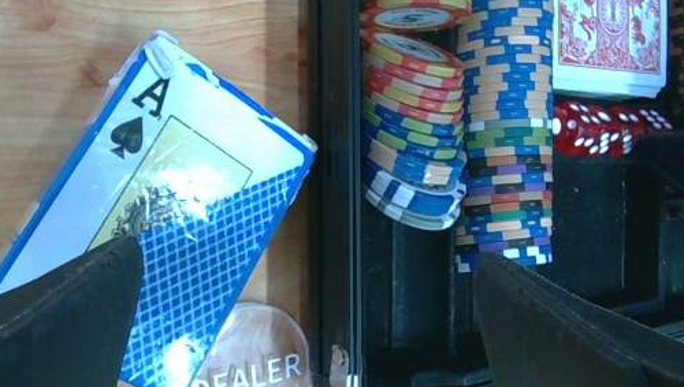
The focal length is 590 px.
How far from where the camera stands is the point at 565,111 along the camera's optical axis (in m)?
0.259

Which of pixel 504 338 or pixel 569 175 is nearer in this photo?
pixel 504 338

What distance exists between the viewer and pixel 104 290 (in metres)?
0.120

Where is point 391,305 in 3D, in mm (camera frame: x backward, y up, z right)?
(-232, -44, 19)

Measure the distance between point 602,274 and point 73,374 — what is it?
27.4cm

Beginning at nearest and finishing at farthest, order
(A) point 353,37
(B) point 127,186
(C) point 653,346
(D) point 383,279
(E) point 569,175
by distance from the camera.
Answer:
(C) point 653,346
(B) point 127,186
(A) point 353,37
(D) point 383,279
(E) point 569,175

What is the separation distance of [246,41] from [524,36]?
0.325 feet

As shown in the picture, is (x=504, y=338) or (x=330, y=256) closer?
(x=504, y=338)

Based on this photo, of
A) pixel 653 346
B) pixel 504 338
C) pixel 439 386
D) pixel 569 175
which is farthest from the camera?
pixel 569 175

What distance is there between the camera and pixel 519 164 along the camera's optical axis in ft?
0.707

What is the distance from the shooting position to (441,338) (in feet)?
0.747

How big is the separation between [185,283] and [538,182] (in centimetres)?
12.9

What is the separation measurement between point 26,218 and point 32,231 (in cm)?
1.8

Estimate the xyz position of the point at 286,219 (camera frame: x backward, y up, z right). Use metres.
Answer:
(-0.215, -0.009, -0.021)

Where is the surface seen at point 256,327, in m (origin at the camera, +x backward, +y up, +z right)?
(-0.207, -0.047, -0.030)

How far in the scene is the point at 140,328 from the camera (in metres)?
0.165

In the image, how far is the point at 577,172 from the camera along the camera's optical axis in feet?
0.969

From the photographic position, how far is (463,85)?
0.220m

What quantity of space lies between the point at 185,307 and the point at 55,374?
0.075 metres

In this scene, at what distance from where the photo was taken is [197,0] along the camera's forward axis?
7.63 inches

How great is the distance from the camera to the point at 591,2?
0.855 ft

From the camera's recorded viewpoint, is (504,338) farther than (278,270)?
No

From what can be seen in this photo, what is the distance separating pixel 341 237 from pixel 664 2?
21.4cm
